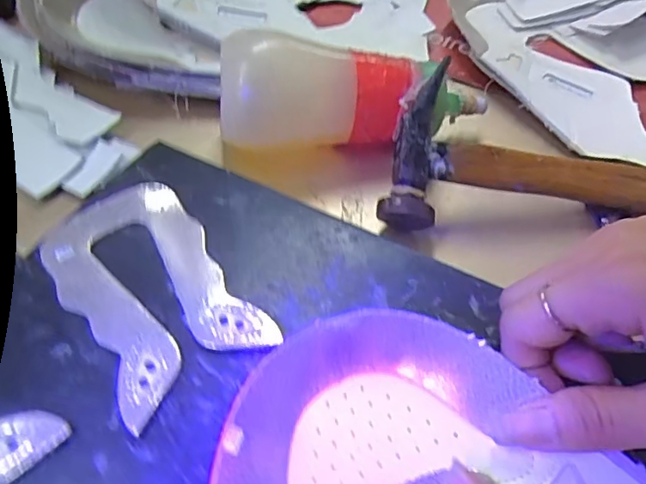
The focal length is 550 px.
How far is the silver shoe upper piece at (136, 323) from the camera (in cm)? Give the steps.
Edge pixels: (59, 223), (169, 391)
Physical span ≈ 8.8 cm
Span in pixels = sqrt((169 - 59)^2 + (391 - 223)^2) = 201 px
Distance = focal length * physical span / span in pixels = 550 * 8.8 / 201 = 24.1 cm
